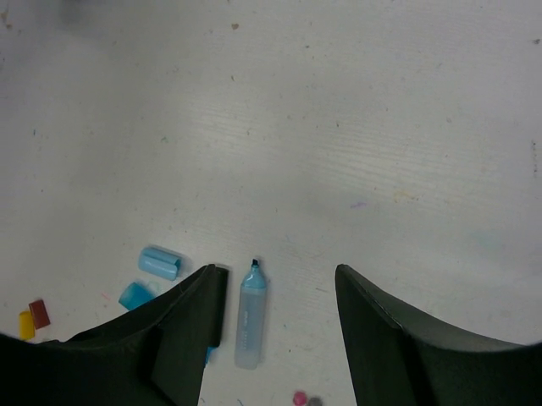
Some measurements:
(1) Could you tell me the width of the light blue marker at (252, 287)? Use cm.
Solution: 2.3 cm
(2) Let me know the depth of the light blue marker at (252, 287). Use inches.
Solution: 11.9 in
